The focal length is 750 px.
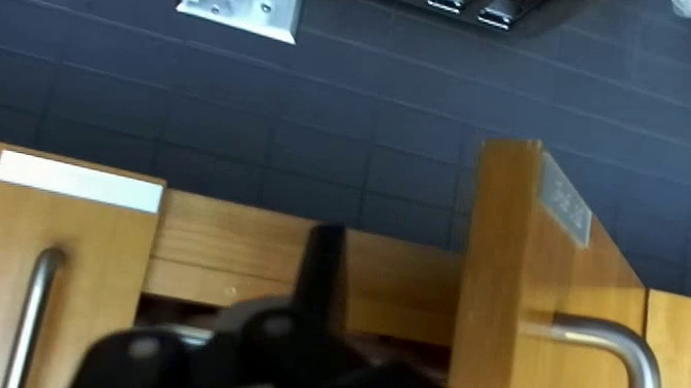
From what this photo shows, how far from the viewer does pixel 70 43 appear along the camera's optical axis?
2.305 feet

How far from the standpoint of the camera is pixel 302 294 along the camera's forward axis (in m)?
0.130

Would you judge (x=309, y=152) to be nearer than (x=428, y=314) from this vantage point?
No

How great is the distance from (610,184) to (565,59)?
149 millimetres

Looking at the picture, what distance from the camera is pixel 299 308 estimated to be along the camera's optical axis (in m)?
0.124

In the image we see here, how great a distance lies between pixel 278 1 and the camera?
0.745m

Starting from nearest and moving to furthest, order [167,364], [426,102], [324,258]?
[167,364]
[324,258]
[426,102]

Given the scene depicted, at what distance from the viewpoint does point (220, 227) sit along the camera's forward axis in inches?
16.89

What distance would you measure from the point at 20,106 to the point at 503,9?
44.9 centimetres

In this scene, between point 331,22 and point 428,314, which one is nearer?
point 428,314

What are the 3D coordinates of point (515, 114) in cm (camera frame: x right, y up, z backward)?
(18.5, 8.6, -80.0)

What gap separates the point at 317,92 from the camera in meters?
0.752

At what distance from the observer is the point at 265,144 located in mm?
735

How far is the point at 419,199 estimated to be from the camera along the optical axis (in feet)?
2.506

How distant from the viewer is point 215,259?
16.74 inches

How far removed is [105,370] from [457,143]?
2.277ft

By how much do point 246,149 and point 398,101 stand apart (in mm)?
163

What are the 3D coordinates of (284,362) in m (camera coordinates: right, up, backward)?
(-0.008, -0.024, -0.109)

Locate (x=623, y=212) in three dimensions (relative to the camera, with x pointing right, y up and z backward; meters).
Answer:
(0.310, -0.021, -0.816)

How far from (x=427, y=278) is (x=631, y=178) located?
0.489 metres

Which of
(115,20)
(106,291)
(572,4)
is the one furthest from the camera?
(115,20)

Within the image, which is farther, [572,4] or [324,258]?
[572,4]

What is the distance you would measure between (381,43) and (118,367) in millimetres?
693
